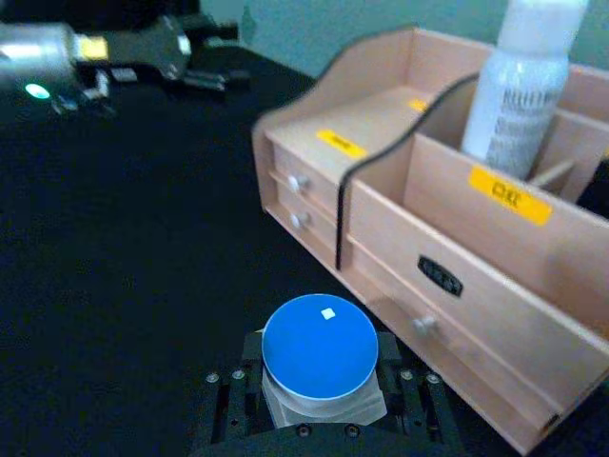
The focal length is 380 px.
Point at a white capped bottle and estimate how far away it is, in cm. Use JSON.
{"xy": [529, 86], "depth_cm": 19.8}
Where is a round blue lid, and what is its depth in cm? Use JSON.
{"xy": [321, 345], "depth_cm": 15.0}
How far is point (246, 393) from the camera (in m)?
0.131
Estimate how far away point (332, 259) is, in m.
0.307
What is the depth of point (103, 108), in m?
0.344
